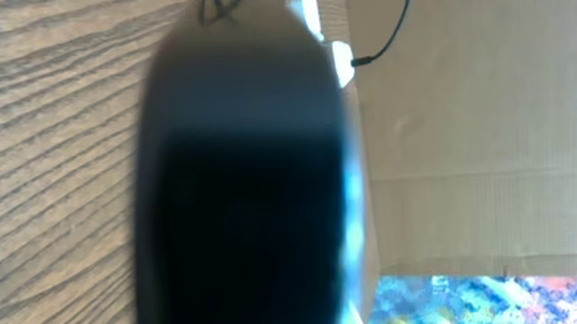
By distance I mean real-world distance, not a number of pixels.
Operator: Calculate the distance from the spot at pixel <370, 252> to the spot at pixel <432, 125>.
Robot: 26.8 cm
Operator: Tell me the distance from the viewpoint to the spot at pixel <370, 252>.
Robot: 96.2 cm
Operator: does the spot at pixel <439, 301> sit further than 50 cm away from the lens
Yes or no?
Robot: yes
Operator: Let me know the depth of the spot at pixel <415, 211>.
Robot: 96.6 cm
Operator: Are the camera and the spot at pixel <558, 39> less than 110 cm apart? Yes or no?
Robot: yes
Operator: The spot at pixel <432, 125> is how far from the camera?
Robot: 92.0 cm
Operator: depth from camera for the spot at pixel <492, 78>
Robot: 87.6 cm
